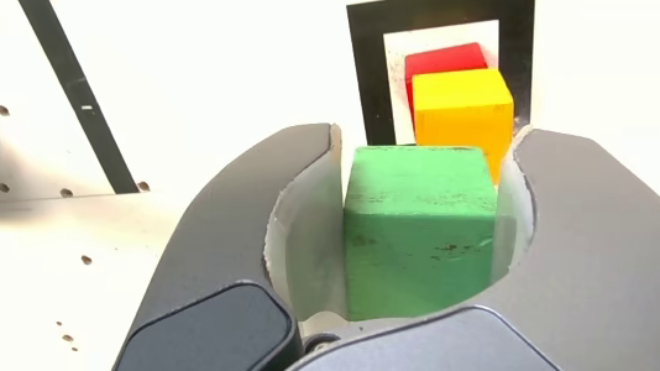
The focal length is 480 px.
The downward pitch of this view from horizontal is 55°.
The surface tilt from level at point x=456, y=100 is 86°.
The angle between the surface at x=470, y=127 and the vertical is 90°.
